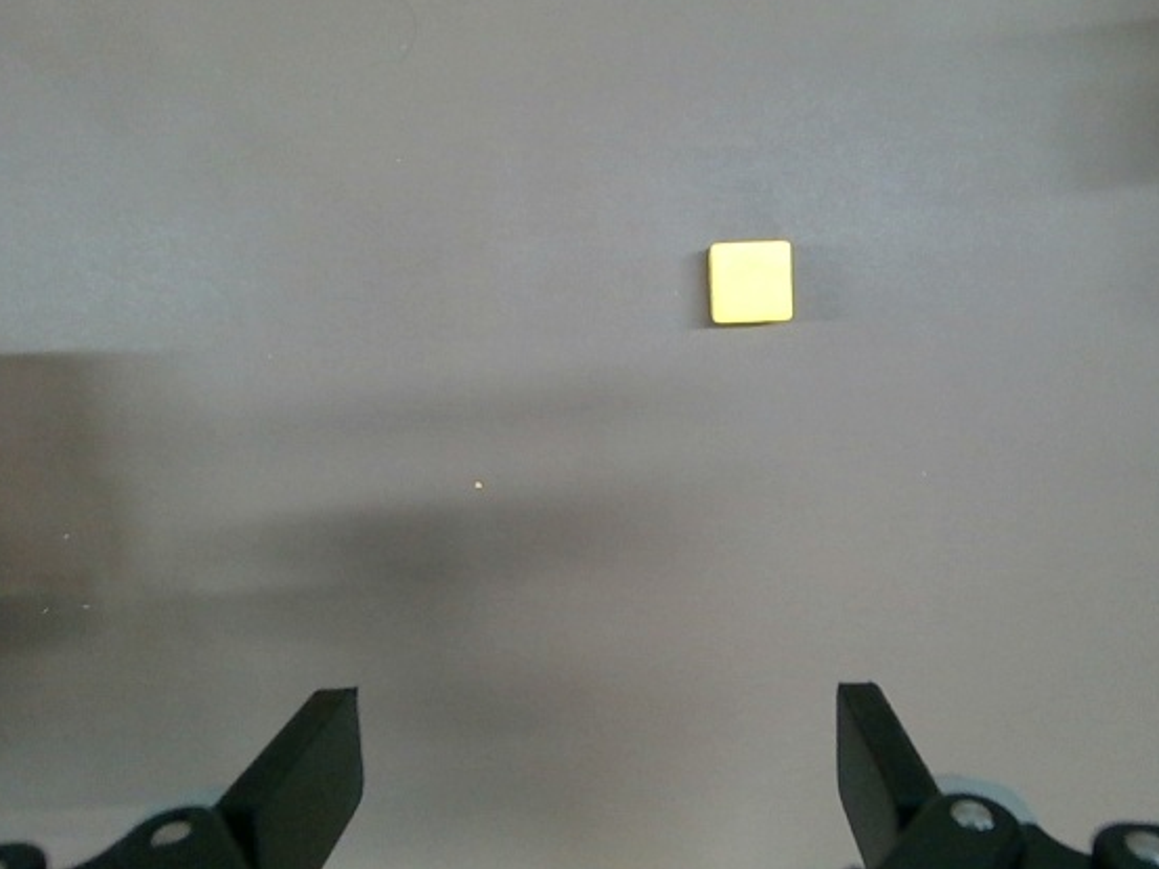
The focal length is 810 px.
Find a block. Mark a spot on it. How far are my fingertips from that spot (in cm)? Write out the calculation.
Where the fingertips would meet: pixel (599, 700), depth ≈ 16.4 cm
Block: pixel (751, 281), depth ≈ 50.3 cm
Ahead = object depth − fingertip depth = 50.3 − 16.4 = 33.9 cm
Right of the fingertips ≈ 7.2 cm
Down from the fingertips ≈ -13.6 cm
Straight-line distance = √(ahead² + right² + down²) = √(33.9² + 7.2² + (-13.6)²) = 37.2 cm
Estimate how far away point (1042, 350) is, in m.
0.548
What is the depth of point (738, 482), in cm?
57.0
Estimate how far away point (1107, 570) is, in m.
0.567
